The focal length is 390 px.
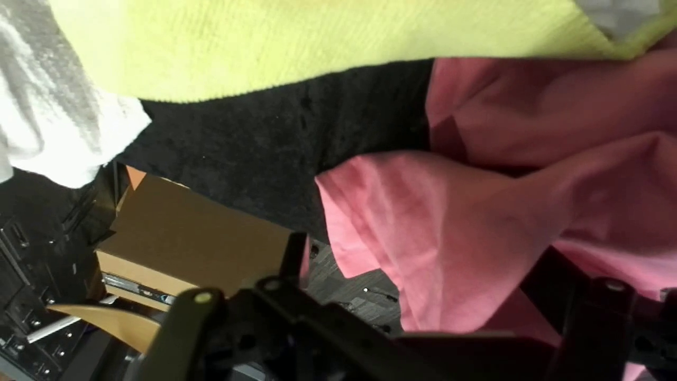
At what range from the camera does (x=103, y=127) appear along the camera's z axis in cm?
23.5

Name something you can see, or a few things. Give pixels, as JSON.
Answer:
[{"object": "pink cloth", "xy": [460, 221]}]

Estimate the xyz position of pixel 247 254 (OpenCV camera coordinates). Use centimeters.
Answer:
(-16.8, 11.3, 70.6)

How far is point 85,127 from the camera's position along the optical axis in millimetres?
226

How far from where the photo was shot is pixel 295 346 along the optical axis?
9.6cm

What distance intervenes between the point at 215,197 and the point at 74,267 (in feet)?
5.501

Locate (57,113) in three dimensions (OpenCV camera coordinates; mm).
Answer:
(-150, -42, 207)

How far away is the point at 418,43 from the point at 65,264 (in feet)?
5.946

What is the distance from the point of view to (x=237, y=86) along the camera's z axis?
125mm

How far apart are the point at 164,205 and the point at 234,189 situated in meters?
0.478

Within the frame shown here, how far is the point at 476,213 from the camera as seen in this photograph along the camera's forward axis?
0.142 m

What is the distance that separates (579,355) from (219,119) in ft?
0.677

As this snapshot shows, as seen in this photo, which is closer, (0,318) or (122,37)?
(122,37)

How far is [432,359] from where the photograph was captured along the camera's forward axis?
3.41 inches

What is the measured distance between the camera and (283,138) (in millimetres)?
230

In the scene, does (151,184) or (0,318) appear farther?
(0,318)

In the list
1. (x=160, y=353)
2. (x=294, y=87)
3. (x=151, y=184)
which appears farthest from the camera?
(x=151, y=184)

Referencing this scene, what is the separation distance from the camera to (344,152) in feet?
0.749
